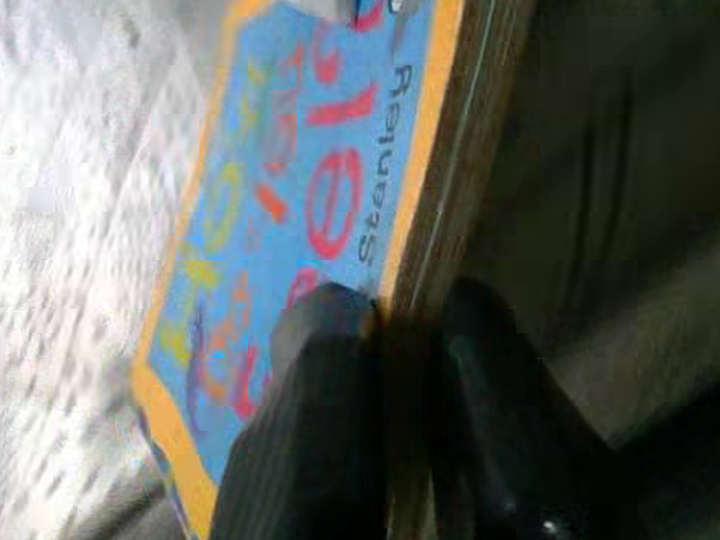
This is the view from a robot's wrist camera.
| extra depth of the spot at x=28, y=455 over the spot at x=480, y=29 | 16.9 cm |
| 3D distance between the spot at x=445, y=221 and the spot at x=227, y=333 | 10.1 cm |
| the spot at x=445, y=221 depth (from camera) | 8.0 cm |
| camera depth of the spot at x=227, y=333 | 16.7 cm |
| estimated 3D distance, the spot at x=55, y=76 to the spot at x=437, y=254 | 33.8 cm |
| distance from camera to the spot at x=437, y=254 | 8.1 cm |
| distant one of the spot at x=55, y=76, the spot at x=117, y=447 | the spot at x=55, y=76 |
